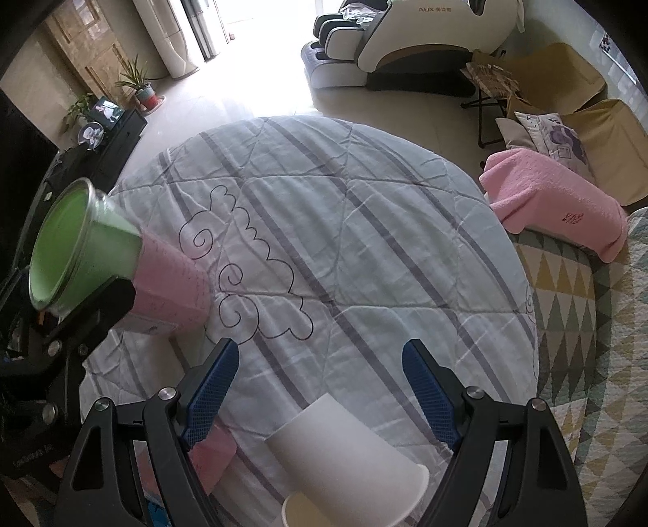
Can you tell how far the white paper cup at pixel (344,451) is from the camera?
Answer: The white paper cup at pixel (344,451) sits about 103 millimetres away.
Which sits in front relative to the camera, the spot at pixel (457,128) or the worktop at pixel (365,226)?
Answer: I'd say the worktop at pixel (365,226).
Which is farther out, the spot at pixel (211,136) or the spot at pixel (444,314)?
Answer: The spot at pixel (211,136), it's more distant.
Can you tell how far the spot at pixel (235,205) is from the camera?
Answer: 209 millimetres or so.
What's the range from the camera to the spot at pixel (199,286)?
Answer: Depth: 168 millimetres.
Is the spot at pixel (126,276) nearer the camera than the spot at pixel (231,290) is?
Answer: Yes.
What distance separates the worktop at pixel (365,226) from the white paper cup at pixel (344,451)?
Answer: Roughly 158 millimetres.
